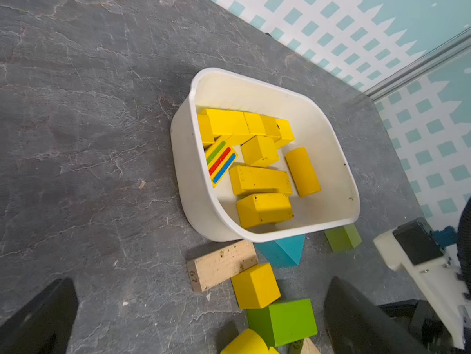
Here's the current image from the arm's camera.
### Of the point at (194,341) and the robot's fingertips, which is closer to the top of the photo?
the robot's fingertips

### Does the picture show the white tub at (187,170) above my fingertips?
yes

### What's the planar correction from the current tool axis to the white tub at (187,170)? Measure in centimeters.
left: 0.9 / down: 3.7

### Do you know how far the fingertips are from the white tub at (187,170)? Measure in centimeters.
14.5

